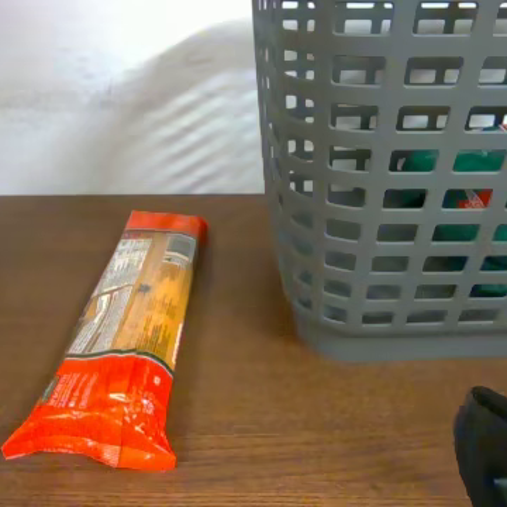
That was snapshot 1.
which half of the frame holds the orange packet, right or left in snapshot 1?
left
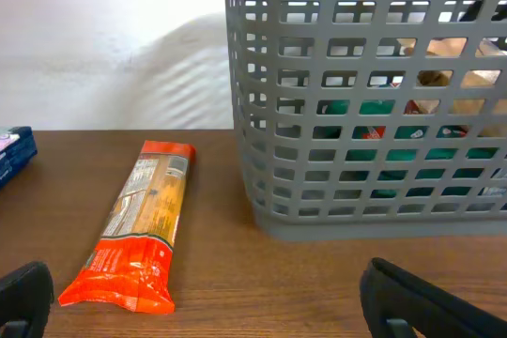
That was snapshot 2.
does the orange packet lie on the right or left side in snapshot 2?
left
